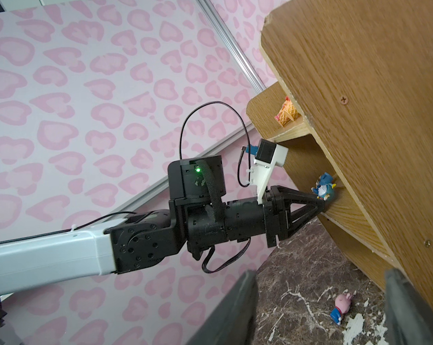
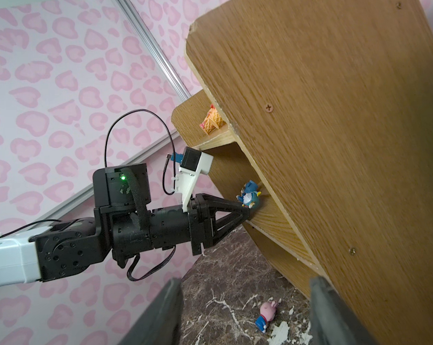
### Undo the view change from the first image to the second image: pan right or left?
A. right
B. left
B

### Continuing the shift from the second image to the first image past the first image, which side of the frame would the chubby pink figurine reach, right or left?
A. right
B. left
A

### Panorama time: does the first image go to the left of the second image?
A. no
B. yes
B

